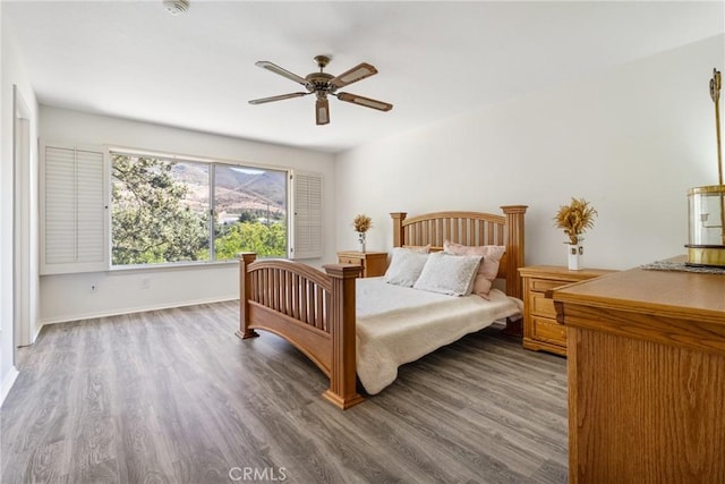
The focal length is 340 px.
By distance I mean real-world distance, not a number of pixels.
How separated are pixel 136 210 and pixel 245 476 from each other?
4.31 meters

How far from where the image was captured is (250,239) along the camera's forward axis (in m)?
5.68

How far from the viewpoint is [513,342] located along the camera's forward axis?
11.1 feet

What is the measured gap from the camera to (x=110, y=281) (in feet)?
14.4

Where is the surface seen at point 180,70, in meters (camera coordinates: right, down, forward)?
(-1.61, -1.51, 3.04)

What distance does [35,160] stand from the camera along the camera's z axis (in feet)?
12.2

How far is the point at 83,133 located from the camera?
417cm

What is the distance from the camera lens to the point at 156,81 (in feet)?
10.6

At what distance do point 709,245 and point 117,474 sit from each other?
107 inches

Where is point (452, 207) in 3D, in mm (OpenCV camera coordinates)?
(1158, -437, 4418)

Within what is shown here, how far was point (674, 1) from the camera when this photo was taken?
7.14 ft

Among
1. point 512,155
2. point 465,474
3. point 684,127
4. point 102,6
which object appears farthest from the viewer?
point 512,155

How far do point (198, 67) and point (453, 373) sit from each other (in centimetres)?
331

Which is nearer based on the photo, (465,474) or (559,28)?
(465,474)

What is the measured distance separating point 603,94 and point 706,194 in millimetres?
2277

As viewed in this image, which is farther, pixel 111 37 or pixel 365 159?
pixel 365 159

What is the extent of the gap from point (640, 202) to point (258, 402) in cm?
344

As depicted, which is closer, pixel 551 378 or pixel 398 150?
pixel 551 378

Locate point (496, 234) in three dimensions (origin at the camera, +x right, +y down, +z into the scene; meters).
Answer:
(1.51, -0.09, 3.87)

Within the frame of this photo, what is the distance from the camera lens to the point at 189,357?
2.94 metres

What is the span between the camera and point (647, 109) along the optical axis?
2.93m

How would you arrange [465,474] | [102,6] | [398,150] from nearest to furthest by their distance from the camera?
[465,474] → [102,6] → [398,150]

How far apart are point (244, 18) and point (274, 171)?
365 centimetres
